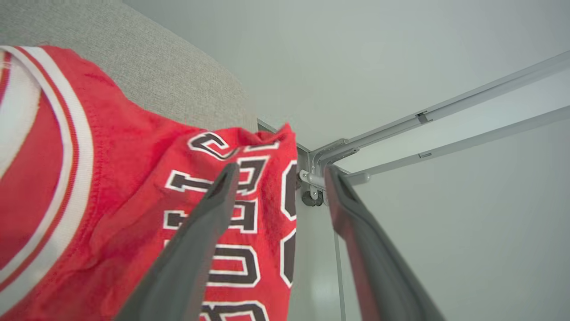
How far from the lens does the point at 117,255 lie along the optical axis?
0.136m

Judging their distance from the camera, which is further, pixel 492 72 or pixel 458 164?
pixel 458 164

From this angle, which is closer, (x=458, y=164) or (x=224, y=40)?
(x=224, y=40)

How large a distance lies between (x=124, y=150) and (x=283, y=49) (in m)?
0.462

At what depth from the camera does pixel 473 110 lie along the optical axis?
23.10 inches

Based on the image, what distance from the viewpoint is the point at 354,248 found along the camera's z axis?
70mm

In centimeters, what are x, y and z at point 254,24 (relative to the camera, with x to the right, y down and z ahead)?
(-6.3, -29.3, 47.5)

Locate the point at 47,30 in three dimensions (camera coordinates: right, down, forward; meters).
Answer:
(-0.180, -0.097, 0.155)

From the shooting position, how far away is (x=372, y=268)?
0.060m

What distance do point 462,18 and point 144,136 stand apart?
0.598 m

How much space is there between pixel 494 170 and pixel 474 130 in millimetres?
129

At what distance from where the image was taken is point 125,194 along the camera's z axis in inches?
6.17

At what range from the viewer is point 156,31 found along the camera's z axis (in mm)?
235

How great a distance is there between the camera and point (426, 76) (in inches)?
21.74

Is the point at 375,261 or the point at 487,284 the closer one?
the point at 375,261

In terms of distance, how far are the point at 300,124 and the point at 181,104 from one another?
1.875 ft

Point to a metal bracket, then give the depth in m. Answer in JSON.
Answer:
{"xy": [331, 155], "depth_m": 0.831}

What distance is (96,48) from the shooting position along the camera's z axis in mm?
178
